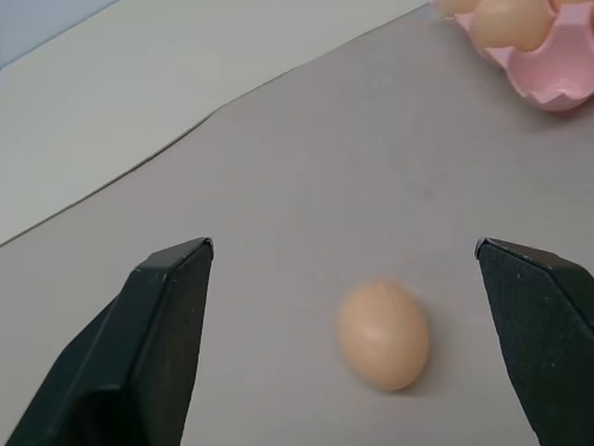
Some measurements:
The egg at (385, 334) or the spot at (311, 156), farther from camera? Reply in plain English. Looking at the egg at (385, 334) and the spot at (311, 156), the one further back is the spot at (311, 156).
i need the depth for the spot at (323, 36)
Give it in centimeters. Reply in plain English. The spot at (323, 36) appears at a camera distance of 39.6 cm.
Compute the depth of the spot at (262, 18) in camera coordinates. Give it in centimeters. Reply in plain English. The z-distance from the camera to the spot at (262, 18) is 45.8 cm.
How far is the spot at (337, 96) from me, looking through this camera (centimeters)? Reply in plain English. The range from the camera to the spot at (337, 96) is 34.1 cm.
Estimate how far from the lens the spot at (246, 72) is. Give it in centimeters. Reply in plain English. The spot at (246, 72) has a depth from the camera of 40.7 cm.
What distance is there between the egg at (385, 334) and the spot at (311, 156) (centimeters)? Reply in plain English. From the egg at (385, 334) to the spot at (311, 156) it is 15.8 cm.
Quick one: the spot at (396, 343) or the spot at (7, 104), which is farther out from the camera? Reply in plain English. From the camera's viewpoint, the farther of the spot at (7, 104) and the spot at (396, 343) is the spot at (7, 104).
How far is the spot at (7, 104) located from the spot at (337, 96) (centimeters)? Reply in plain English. distance from the spot at (7, 104) to the spot at (337, 96) is roughly 46.4 cm
